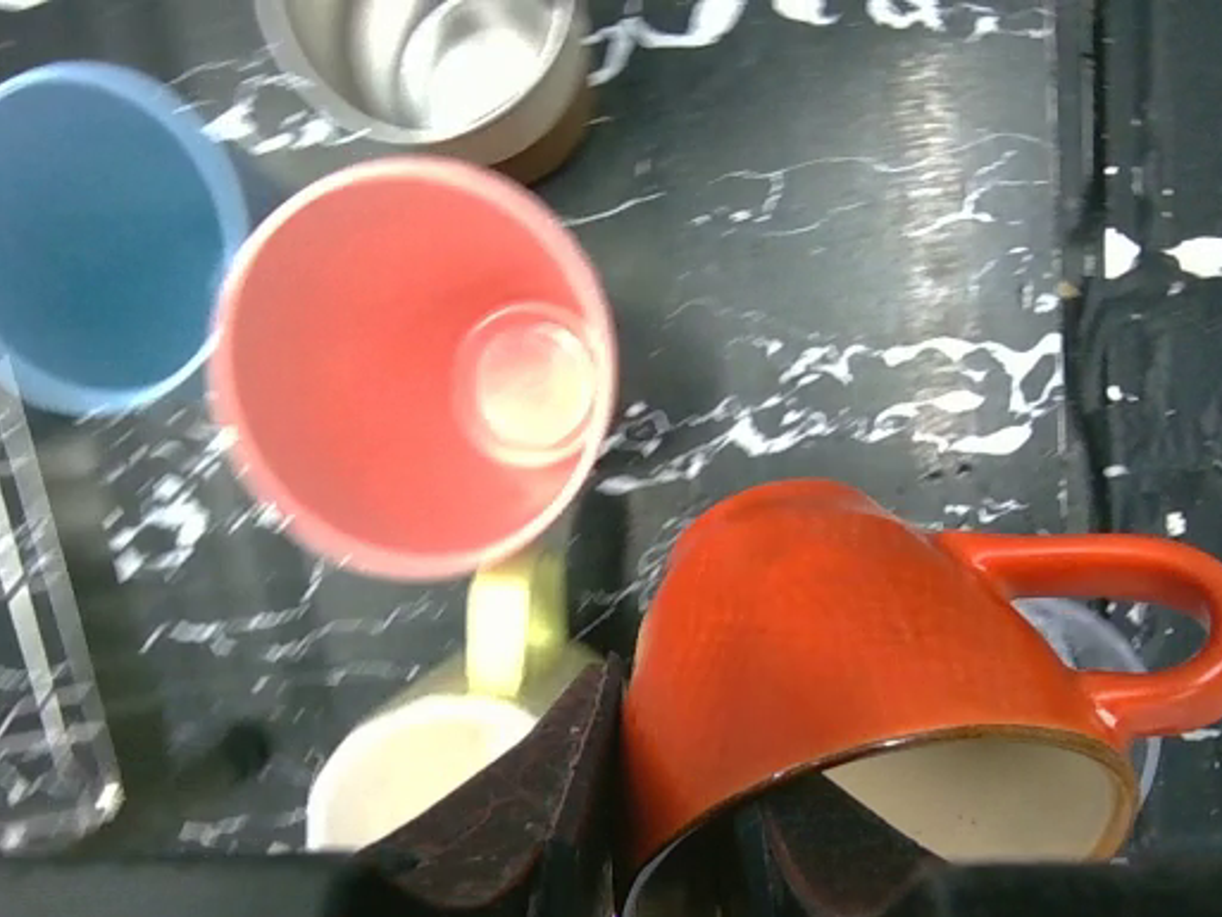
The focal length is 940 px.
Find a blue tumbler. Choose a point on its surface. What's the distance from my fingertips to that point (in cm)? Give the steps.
Where the fingertips would meet: at (666, 697), depth: about 14.9 cm
Blue tumbler: at (94, 215), depth: about 25.3 cm
Forward = object depth - fingertip depth = 25.3 - 14.9 = 10.4 cm
Right of the fingertips: about -15.8 cm
Down from the fingertips: about -11.8 cm
Straight-line distance = sqrt(forward^2 + right^2 + down^2) = sqrt(10.4^2 + (-15.8)^2 + (-11.8)^2) = 22.3 cm
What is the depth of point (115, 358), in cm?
24.6
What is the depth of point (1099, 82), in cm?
29.9
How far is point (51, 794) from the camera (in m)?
0.365
